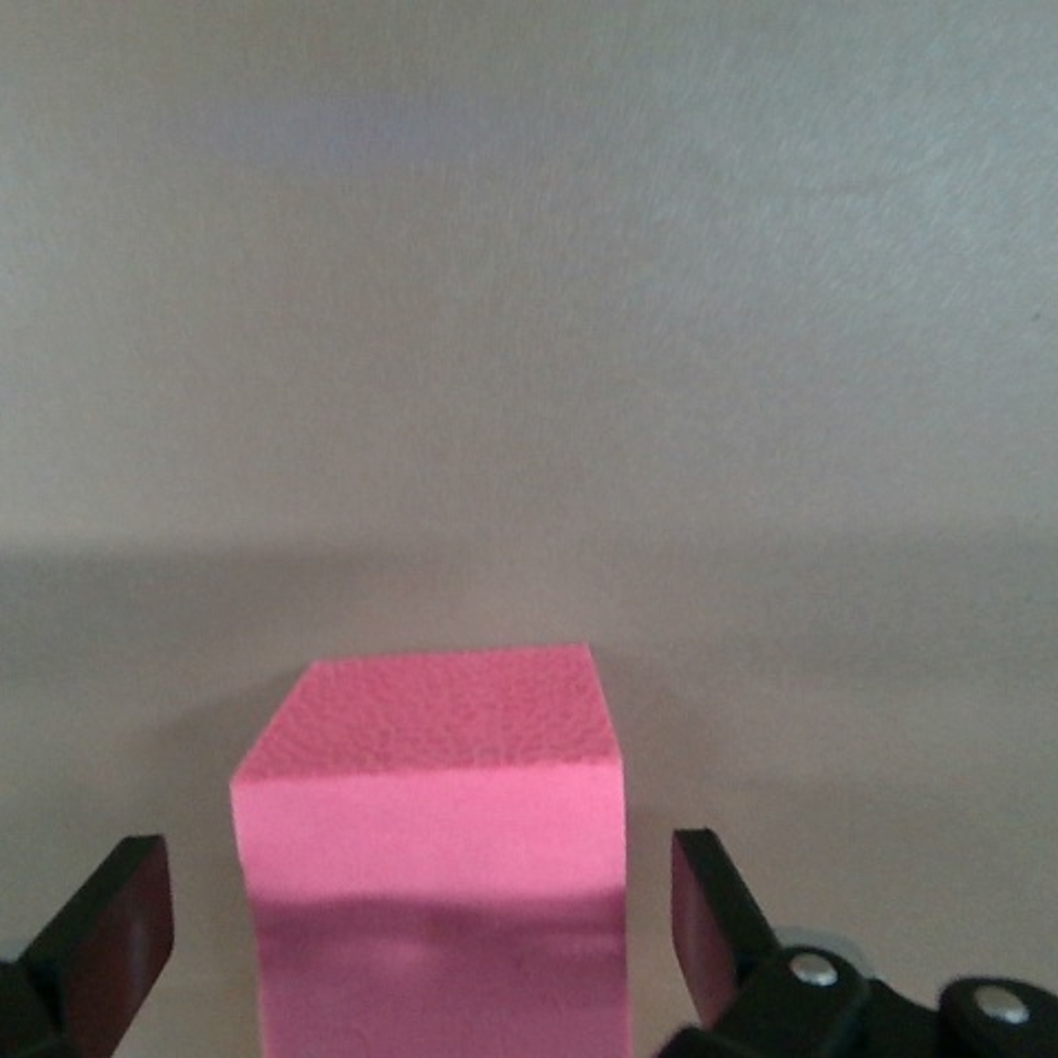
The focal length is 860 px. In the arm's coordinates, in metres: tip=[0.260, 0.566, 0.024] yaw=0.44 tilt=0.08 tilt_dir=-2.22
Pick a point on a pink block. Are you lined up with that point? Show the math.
Pink block: at (428, 799)
Going straight down, the gripper lands at: (425, 842)
Error right in the image ≈ 0.004 m
Error up in the image ≈ 0.023 m
Image right, in the arm's axes = (cos(yaw), sin(yaw)) = (cos(0.44), sin(0.44)) = (0.905, 0.426)
Image up, in the arm's axes = (-sin(yaw), cos(yaw)) = (-0.426, 0.905)
Move = error right · image right + error up · image up = 0.004 · (0.905, 0.426) + 0.023 · (-0.426, 0.905) = (-0.006, 0.023) m
New position = tip + move = (0.260, 0.566) + (-0.006, 0.023) = (0.254, 0.589) m
Length of the move = √((-0.006)² + 0.023²) = 0.024 m
Lined up (within 0.02 m)? 0.024 ≥ 0.02, so no
